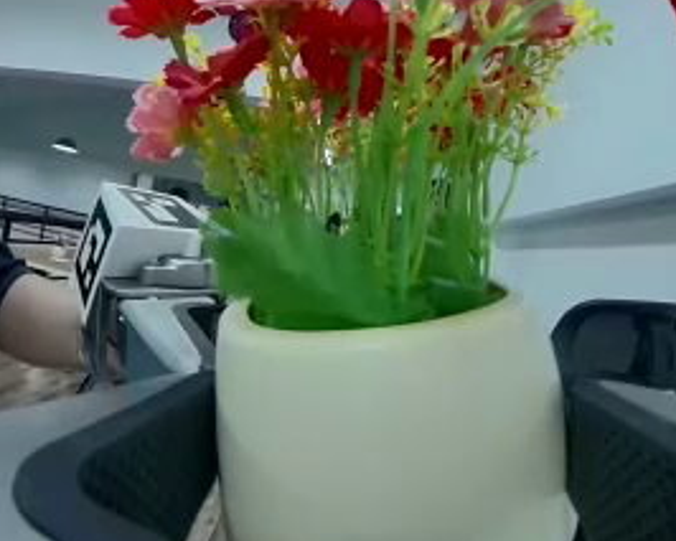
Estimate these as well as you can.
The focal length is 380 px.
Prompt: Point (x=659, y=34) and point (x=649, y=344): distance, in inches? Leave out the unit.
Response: 39.9

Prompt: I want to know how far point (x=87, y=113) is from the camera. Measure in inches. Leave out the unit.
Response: 146.0

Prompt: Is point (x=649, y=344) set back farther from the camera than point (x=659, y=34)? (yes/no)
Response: no

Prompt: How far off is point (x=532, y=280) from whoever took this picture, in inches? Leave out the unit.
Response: 75.7

